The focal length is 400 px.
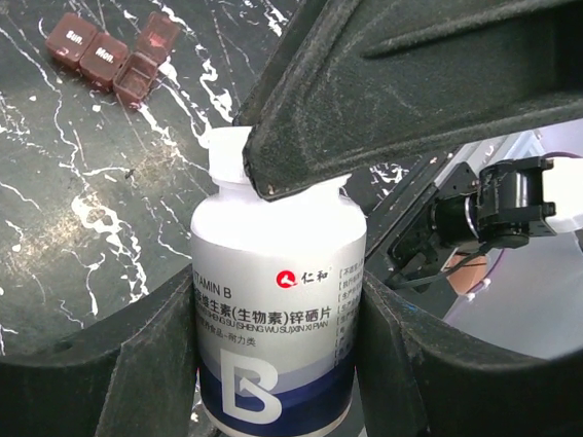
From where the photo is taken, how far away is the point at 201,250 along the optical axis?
106mm

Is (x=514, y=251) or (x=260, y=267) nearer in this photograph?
(x=260, y=267)

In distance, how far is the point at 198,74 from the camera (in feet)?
1.339

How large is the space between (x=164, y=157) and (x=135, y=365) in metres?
0.324

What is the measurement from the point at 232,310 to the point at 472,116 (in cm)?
7.2

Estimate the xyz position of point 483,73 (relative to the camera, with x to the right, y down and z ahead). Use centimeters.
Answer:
(4.1, -3.1, 8.7)

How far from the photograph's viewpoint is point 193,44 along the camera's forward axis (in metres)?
0.411

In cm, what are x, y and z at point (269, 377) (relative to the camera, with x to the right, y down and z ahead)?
(-0.6, 4.1, 10.4)

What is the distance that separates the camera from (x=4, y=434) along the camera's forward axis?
45 millimetres

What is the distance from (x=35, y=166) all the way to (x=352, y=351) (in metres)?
0.317

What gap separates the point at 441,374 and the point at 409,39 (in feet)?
0.210

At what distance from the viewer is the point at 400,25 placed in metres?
0.082

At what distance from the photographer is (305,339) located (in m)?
0.102

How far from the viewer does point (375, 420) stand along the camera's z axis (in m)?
0.105

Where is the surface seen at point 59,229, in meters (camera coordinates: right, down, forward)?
(-0.190, 0.009, 0.323)

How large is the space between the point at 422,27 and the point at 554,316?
68.0 centimetres

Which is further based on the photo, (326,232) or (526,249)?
(526,249)

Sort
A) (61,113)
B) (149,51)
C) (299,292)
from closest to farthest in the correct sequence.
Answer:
1. (299,292)
2. (61,113)
3. (149,51)

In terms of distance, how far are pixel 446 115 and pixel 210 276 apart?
2.69 inches

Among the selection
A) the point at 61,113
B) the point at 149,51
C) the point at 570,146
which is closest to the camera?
the point at 61,113

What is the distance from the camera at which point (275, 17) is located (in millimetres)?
466

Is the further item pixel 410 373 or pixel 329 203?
pixel 329 203

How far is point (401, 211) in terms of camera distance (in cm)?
50.4
